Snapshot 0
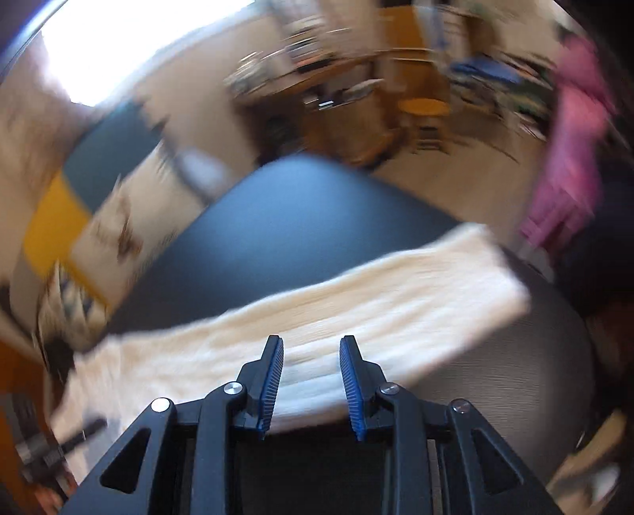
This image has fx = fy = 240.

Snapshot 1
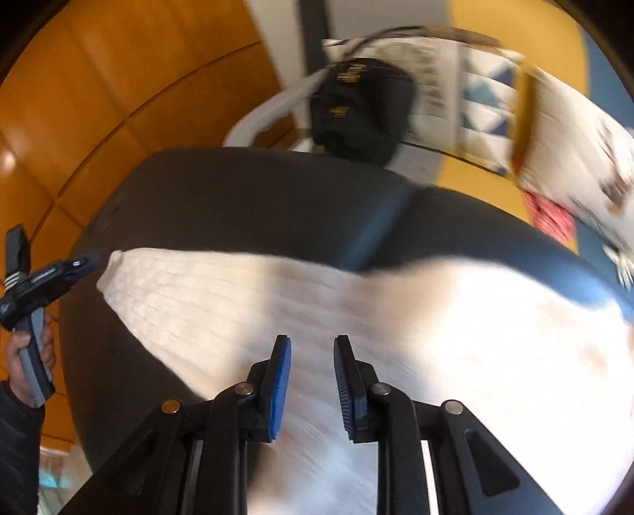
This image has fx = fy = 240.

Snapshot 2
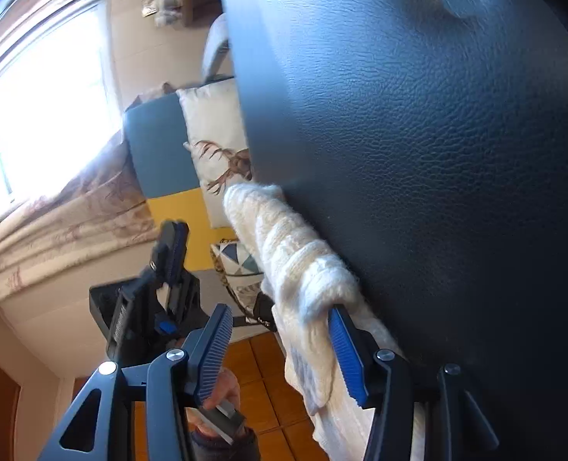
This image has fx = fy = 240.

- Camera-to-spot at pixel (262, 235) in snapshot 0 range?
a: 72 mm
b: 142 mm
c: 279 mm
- c
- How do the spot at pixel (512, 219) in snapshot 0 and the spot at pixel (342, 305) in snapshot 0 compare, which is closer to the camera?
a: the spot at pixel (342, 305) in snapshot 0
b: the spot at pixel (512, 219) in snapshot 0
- a
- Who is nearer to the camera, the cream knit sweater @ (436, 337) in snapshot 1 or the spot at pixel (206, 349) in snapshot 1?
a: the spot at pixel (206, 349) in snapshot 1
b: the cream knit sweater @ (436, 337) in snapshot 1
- b
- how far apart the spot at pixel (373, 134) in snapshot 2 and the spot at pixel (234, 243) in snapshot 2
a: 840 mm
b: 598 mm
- a
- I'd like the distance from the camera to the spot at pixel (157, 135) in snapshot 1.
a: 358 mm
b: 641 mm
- b
